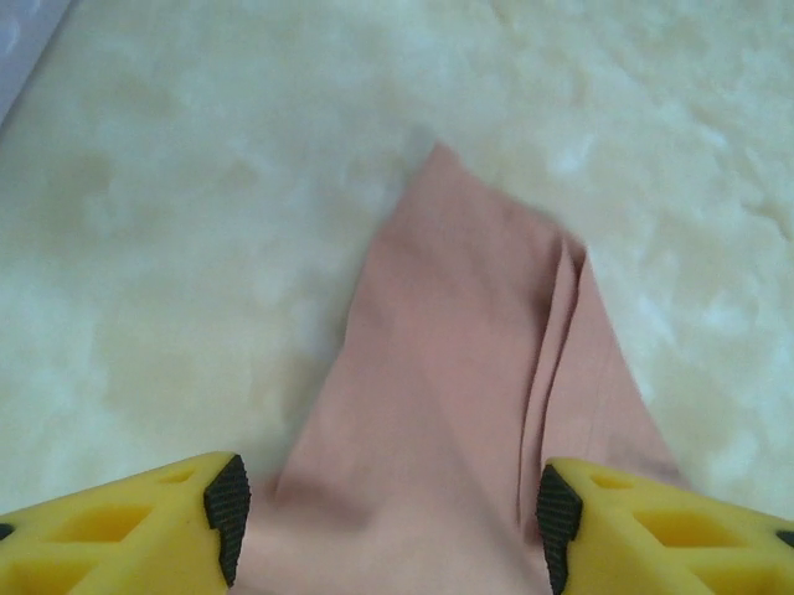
Hey, is the pink cloth at pixel 460,373 within 200 mm of your fingertips right now?
Answer: yep
